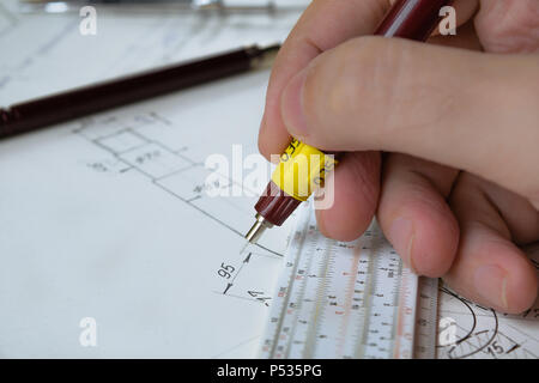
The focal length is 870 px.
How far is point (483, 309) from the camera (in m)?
0.205
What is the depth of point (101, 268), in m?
0.222
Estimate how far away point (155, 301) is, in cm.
21.1
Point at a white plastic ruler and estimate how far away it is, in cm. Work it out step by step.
Pixel: (349, 301)
Edge pixels: (277, 287), (435, 316)
Span in pixels = sqrt((435 - 277)^2 + (316 - 287)^2) = 161 px
True span: about 3.8 cm
Depth = focal length * true span / span in pixels = 870 * 3.8 / 161 = 20.5 cm
